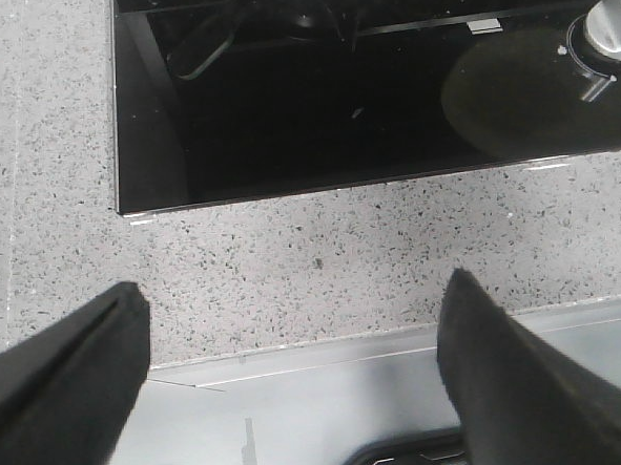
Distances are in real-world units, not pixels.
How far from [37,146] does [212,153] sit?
0.348 ft

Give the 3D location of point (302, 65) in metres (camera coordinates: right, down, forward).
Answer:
(-0.005, -0.107, 0.324)

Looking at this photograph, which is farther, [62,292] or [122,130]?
[122,130]

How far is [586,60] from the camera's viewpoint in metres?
0.319

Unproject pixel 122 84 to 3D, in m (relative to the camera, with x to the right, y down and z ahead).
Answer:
(-0.118, -0.093, 0.320)

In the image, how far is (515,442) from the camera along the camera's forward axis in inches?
3.37

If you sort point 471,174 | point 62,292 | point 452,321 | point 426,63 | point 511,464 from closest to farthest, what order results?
point 511,464, point 452,321, point 62,292, point 471,174, point 426,63

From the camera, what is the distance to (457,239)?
29.1 centimetres

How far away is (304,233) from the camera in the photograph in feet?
0.961

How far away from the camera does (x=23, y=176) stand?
30.3 cm

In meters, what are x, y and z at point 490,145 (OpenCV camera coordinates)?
(0.107, -0.052, 0.306)

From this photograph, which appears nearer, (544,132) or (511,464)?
(511,464)

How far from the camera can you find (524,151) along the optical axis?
12.01 inches

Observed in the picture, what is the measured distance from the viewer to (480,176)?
0.303 metres

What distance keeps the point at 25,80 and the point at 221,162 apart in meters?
0.140

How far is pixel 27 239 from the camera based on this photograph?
291 millimetres

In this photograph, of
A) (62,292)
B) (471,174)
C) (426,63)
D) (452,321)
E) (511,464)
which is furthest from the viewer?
(426,63)

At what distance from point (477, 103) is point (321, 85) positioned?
97 millimetres

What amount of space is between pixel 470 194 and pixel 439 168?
0.076 feet

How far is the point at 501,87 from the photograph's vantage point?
31.9 centimetres

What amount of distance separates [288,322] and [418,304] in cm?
7.1

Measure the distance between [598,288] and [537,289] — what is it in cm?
3.2

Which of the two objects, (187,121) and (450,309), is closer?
(450,309)
